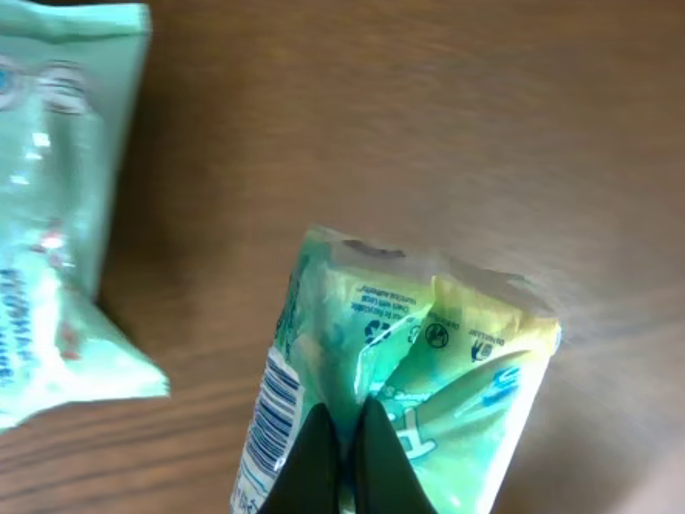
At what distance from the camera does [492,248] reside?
19.9cm

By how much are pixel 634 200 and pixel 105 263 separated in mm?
208

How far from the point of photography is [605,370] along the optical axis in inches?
9.04

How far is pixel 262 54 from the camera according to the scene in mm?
161

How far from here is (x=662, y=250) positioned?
220 millimetres

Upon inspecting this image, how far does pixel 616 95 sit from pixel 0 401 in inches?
9.26

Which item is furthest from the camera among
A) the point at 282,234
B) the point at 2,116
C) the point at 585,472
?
the point at 585,472

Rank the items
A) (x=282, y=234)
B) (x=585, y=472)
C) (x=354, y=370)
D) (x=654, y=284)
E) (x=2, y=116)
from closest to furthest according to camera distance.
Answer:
1. (x=354, y=370)
2. (x=2, y=116)
3. (x=282, y=234)
4. (x=654, y=284)
5. (x=585, y=472)

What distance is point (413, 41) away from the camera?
6.71 inches

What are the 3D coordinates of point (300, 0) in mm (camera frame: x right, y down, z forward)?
(-13, -82, 159)

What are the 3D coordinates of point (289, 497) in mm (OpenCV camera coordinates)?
(-7, 31, 65)

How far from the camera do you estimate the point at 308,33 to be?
0.532 ft

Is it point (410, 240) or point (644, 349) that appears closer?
point (410, 240)

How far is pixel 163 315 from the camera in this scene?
0.18 metres

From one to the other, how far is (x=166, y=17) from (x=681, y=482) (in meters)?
0.32

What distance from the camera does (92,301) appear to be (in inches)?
5.82

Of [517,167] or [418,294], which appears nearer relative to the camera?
[418,294]

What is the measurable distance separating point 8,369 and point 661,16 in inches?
10.00

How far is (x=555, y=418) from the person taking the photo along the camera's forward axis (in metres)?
0.23

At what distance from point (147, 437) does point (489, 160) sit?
0.16 metres

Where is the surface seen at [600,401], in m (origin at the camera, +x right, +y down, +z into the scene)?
(0.123, 0.069, 0.234)

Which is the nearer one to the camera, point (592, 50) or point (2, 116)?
point (2, 116)

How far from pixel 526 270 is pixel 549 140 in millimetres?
53
